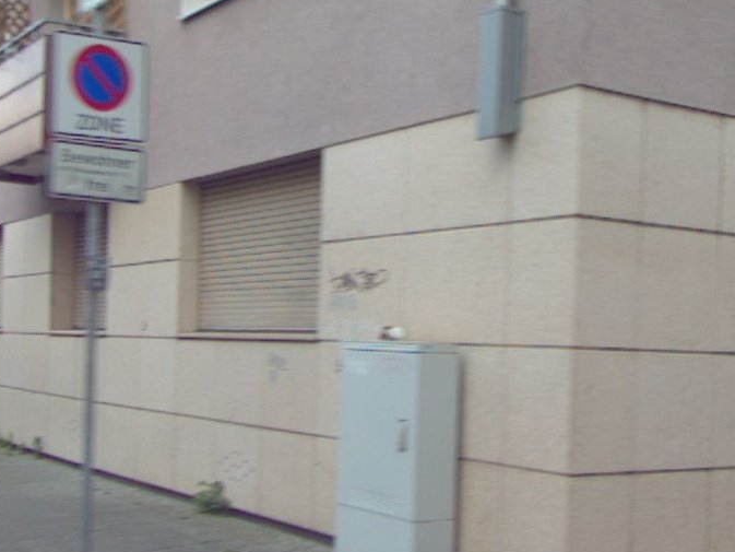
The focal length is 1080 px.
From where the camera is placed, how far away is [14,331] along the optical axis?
12764 mm

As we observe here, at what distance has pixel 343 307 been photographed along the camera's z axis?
7.52 metres

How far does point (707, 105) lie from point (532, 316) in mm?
1684

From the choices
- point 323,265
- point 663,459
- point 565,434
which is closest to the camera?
point 565,434

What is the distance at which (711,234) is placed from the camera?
6.65 metres

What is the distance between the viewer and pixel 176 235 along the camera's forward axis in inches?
377

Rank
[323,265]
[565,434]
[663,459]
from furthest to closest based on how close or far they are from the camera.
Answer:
[323,265] > [663,459] > [565,434]

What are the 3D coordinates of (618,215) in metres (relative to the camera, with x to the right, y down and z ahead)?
(1.35, -0.31, 6.17)

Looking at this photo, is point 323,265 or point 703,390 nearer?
point 703,390

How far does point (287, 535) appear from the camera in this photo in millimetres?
7637

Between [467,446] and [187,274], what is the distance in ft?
13.1

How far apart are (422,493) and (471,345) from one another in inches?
34.7

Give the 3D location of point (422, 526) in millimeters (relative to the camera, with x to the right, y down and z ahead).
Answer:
(310, 1425, 6377)

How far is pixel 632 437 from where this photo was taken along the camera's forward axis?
20.5 feet

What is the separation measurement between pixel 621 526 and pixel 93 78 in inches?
155

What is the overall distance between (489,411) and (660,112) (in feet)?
6.15

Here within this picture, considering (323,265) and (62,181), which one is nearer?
(62,181)

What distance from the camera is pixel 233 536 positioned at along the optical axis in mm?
7700

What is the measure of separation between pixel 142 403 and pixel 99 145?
4028 millimetres

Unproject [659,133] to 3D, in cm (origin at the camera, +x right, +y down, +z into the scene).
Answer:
(161, -75, 638)

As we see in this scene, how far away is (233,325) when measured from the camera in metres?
8.54

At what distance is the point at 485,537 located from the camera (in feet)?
20.7

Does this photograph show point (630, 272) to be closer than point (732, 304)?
Yes
